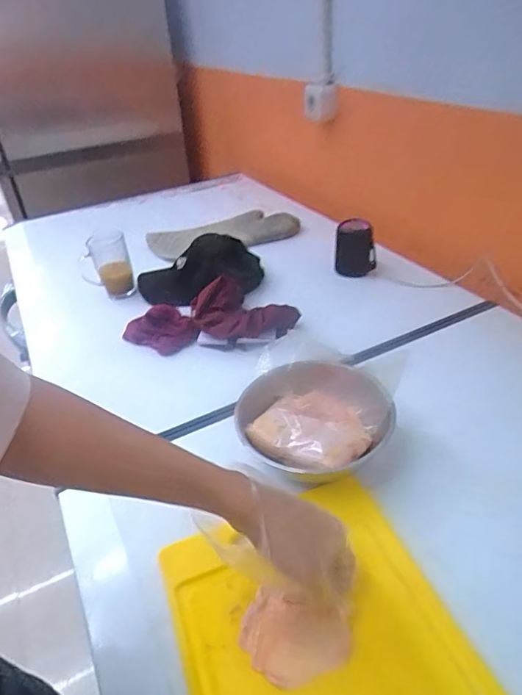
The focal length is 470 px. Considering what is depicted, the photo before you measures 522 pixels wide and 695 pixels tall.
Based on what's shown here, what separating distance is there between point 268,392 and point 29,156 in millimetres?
2151

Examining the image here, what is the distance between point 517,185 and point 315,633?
1290mm

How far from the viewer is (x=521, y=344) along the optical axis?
0.803 metres

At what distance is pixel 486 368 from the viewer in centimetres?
75.8

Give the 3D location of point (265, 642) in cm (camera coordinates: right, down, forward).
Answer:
(0.4, 27.0, 43.2)

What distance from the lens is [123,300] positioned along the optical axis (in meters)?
1.025

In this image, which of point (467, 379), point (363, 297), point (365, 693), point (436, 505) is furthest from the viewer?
point (363, 297)

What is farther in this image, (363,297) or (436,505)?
(363,297)

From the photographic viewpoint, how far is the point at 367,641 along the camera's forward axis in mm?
421

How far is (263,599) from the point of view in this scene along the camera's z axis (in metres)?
0.459

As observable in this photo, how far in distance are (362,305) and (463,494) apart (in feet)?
1.709

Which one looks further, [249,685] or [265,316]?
[265,316]

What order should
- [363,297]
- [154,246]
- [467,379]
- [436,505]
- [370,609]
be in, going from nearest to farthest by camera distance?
[370,609]
[436,505]
[467,379]
[363,297]
[154,246]

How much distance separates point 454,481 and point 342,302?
0.523 metres

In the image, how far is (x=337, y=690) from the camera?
398 millimetres

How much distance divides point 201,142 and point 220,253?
1223mm

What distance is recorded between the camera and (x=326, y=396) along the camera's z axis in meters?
0.630

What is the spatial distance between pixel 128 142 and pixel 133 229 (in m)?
0.953

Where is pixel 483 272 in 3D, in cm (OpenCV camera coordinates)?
(47.3, -15.9, 100.6)

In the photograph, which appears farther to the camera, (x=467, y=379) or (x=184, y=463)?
(x=467, y=379)

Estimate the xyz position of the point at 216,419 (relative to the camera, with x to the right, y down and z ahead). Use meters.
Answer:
(-0.066, 0.107, 0.700)

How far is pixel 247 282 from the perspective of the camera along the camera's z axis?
1.048 meters

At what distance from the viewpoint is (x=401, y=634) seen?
428 millimetres
